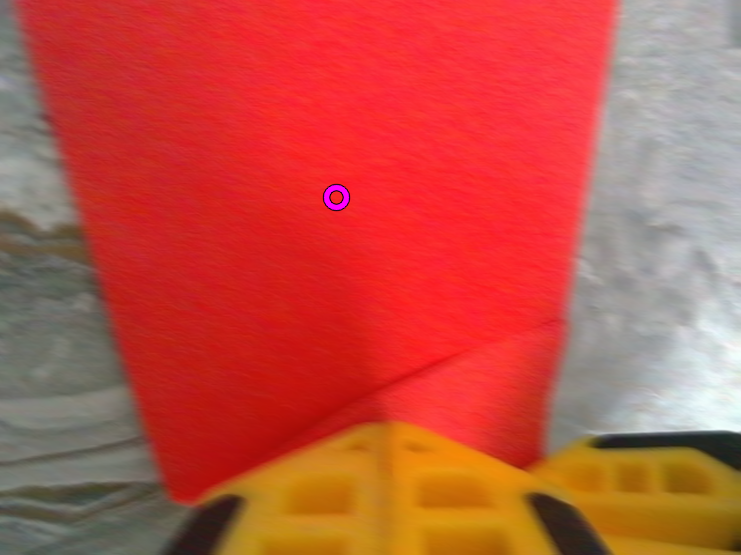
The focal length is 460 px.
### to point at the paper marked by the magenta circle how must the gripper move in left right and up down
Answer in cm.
Left by 1 centimeter; up by 5 centimeters.

